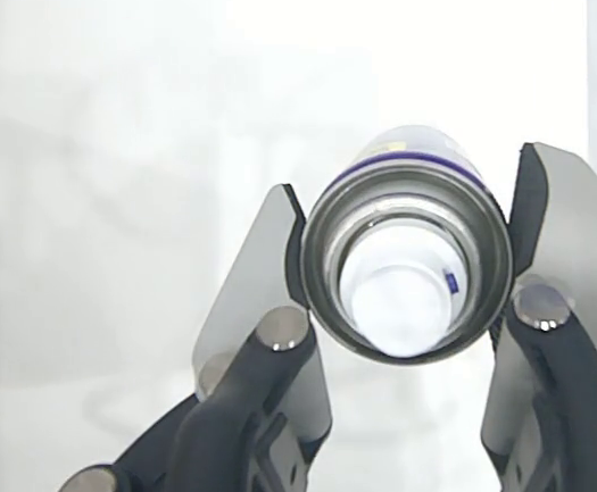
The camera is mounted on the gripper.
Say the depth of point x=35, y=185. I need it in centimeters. ~27.5cm
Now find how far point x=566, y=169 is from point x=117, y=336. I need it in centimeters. ~22.6cm
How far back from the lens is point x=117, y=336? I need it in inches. ~11.0in
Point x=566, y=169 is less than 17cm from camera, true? yep
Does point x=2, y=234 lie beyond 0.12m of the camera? yep
